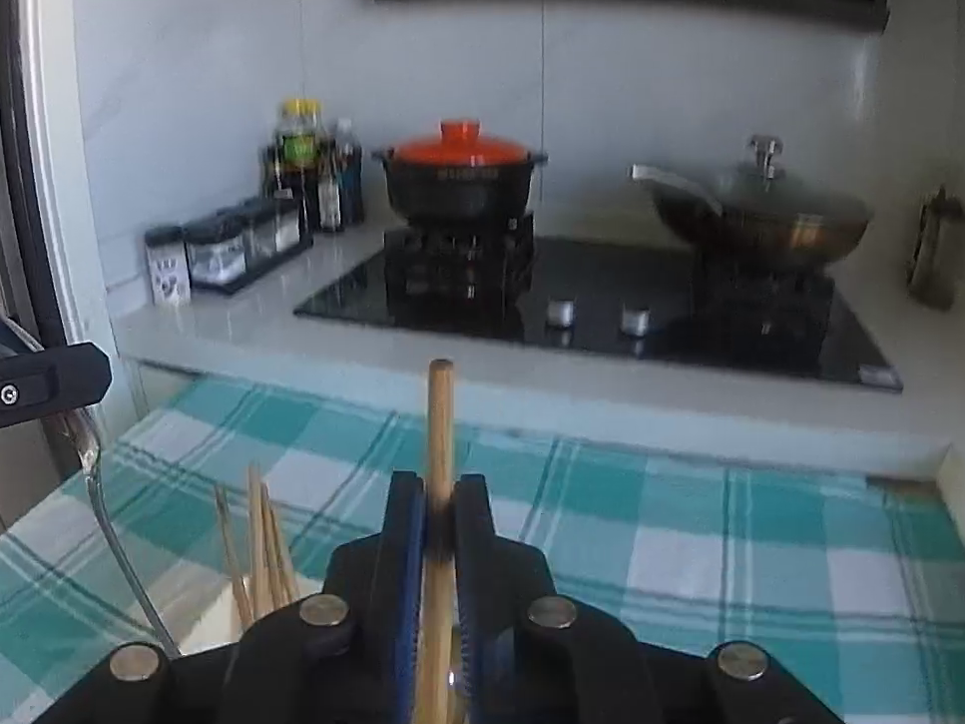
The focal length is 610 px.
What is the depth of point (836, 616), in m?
0.358
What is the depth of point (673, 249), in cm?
98.9
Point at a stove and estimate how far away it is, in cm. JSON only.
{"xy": [514, 287], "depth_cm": 83.3}
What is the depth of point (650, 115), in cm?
96.9
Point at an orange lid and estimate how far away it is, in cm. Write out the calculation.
Pixel: (458, 147)
Opposite edges: (403, 143), (516, 143)
Apparent span = 516 − 403 = 113 px
Actual span ≈ 15.9 cm
Depth = focal length × actual span ÷ apparent span = 610 × 15.9 ÷ 113 = 85.8 cm
